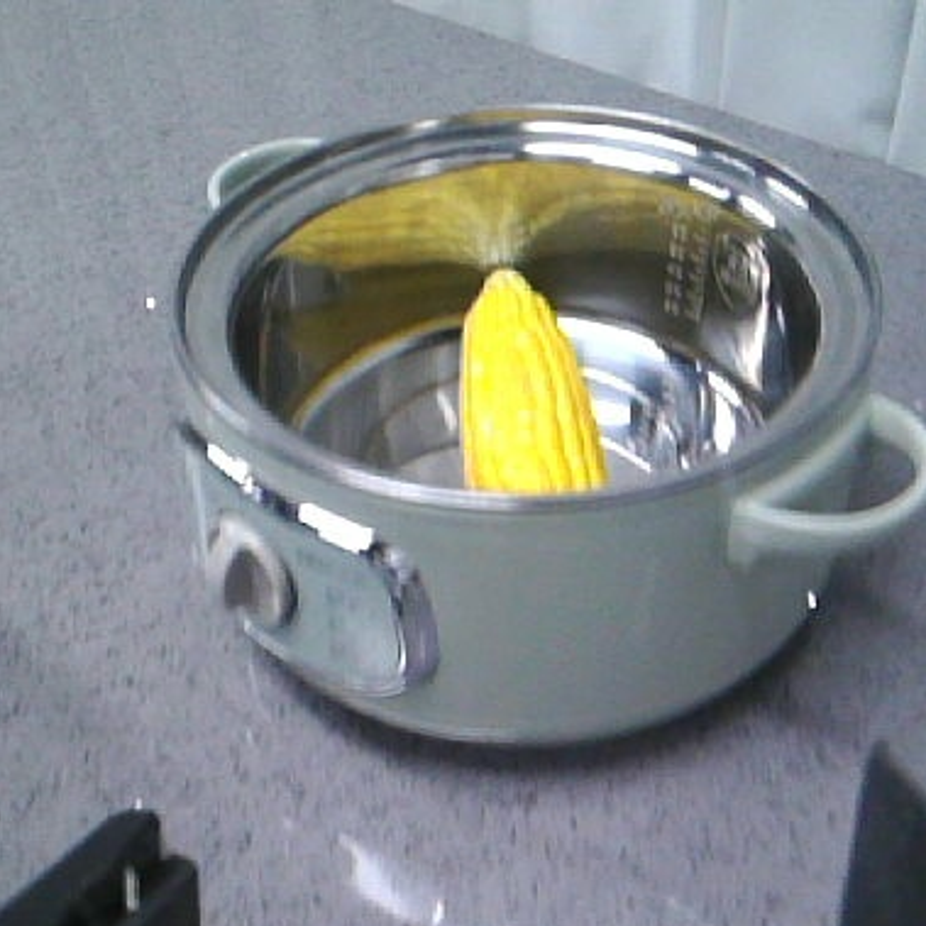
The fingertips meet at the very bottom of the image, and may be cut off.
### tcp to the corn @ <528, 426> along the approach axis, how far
30.8 centimeters

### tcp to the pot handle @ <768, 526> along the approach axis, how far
22.8 centimeters

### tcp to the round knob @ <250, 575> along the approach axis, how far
25.2 centimeters

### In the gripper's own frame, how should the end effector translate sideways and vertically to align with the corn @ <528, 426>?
0.8 centimeters right / 3.2 centimeters down

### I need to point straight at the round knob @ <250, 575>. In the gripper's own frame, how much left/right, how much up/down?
8.0 centimeters left / 6.6 centimeters down

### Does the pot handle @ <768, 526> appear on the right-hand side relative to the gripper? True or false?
true

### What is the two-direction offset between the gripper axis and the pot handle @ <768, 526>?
7.5 centimeters right / 4.1 centimeters down

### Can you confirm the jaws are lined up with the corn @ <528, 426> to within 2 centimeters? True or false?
false

